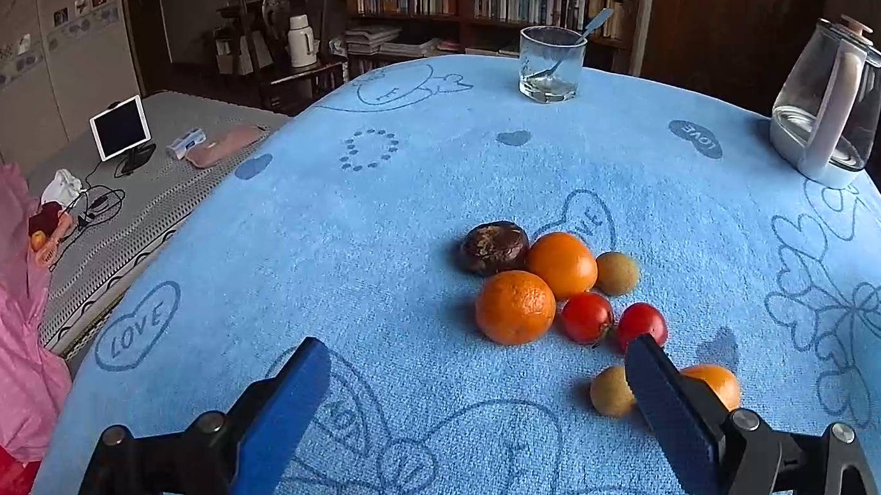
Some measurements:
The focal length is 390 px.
### Which side should I shove the small tan fruit at [610, 392] from, right or left, so it slides out of the frame across the more distant side edge?
A) left B) right
B

### Treating the image as a 2D array with row 0 at the bottom, is the small tan fruit at [610, 392] in a lower-numbered row than the dark fruit at [493, 248]?
A) yes B) no
A

### If you slide a sheet of paper up over the printed photo from its bottom edge, which of the dark fruit at [493, 248] or the small tan fruit at [610, 392] gets hidden first?
A) the small tan fruit B) the dark fruit
A

